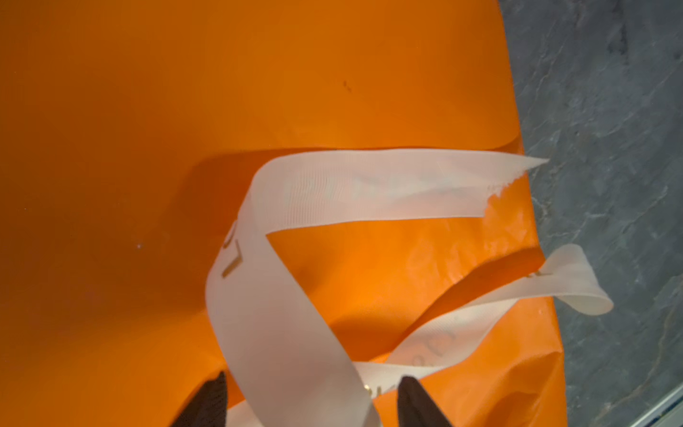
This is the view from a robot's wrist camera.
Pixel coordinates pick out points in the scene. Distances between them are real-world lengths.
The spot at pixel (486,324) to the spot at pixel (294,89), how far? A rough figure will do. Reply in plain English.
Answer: The direct distance between the spot at pixel (486,324) and the spot at pixel (294,89) works out to 126 mm.
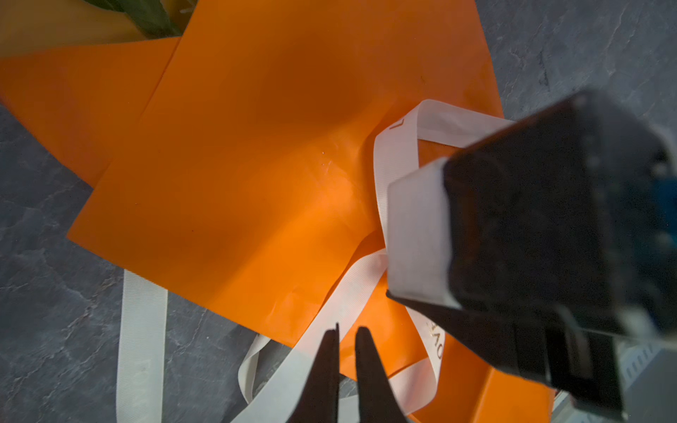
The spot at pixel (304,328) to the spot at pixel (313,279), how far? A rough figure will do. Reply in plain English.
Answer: The direct distance between the spot at pixel (304,328) and the spot at pixel (313,279) works out to 32 mm.
